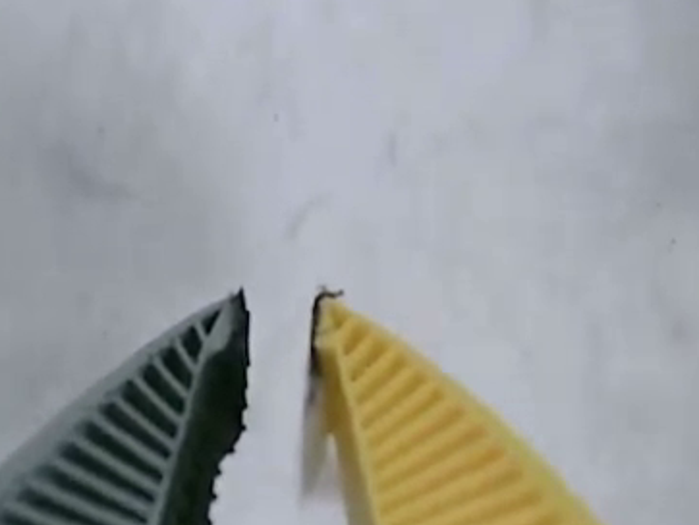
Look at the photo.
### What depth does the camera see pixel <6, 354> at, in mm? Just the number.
169

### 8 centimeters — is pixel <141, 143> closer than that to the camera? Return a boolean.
false

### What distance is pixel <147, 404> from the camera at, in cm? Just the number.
10.6

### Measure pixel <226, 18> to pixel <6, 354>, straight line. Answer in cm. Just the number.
8.0

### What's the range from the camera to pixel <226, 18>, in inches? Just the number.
7.0

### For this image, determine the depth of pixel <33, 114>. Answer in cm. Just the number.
17.4

